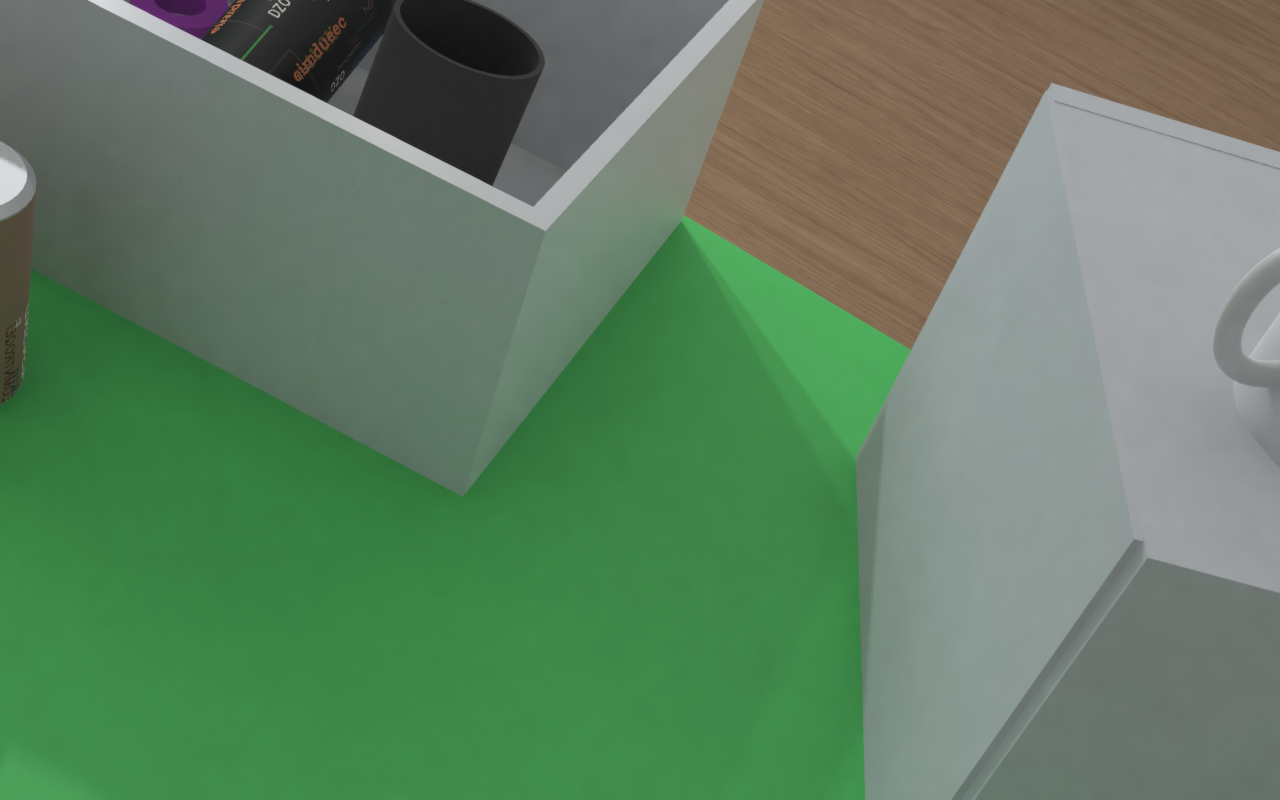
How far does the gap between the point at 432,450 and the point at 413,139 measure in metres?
0.159

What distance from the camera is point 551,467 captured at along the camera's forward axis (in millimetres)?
885

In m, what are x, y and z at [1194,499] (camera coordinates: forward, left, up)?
(0.605, -0.195, -0.035)

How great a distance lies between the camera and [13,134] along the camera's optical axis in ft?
2.741

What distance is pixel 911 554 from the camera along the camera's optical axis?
2.670 feet

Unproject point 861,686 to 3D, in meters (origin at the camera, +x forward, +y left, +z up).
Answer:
(0.835, -0.108, -0.139)

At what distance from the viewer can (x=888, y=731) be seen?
0.778 meters

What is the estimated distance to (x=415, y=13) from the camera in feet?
2.941

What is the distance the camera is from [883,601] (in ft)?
2.749

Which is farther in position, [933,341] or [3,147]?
[933,341]

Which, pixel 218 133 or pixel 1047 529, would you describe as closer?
pixel 1047 529

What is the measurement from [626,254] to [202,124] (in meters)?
0.260

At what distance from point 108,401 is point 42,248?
99 millimetres

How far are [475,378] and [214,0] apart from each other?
403 mm

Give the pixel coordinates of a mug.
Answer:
[447,90]

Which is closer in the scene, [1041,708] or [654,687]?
[1041,708]

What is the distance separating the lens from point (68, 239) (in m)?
0.861

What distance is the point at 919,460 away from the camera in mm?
841
